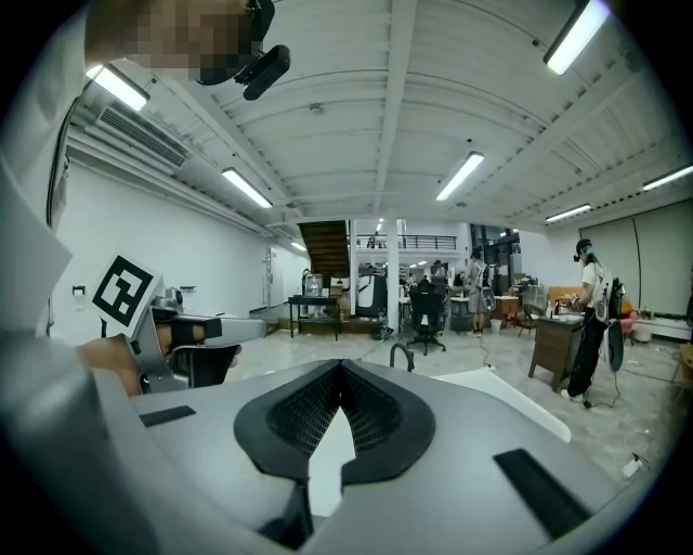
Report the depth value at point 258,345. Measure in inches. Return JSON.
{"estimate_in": 103}

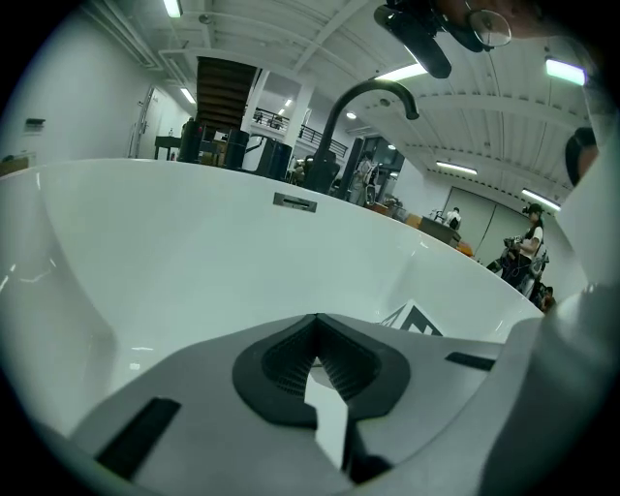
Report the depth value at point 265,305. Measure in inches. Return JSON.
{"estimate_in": 15}

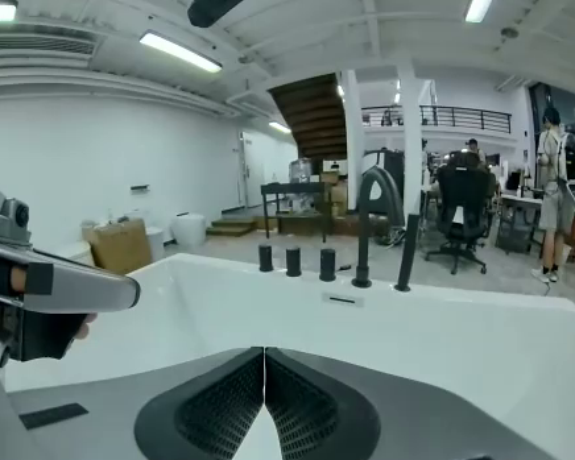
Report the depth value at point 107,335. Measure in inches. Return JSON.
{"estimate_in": 17}

